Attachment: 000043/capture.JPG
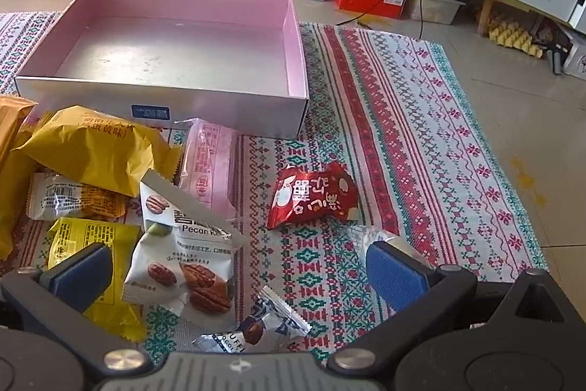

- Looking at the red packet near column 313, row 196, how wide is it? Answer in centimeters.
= 3.4
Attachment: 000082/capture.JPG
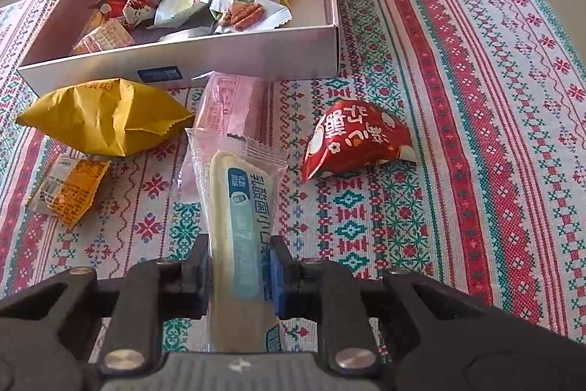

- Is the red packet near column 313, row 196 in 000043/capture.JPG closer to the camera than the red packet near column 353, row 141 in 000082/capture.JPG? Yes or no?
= no
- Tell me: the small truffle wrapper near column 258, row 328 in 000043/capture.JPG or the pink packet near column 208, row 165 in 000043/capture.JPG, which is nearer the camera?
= small truffle wrapper
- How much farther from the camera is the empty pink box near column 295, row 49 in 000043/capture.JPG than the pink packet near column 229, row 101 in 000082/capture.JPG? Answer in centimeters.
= 13.6
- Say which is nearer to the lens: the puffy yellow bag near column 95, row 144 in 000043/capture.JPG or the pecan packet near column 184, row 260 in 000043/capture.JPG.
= pecan packet
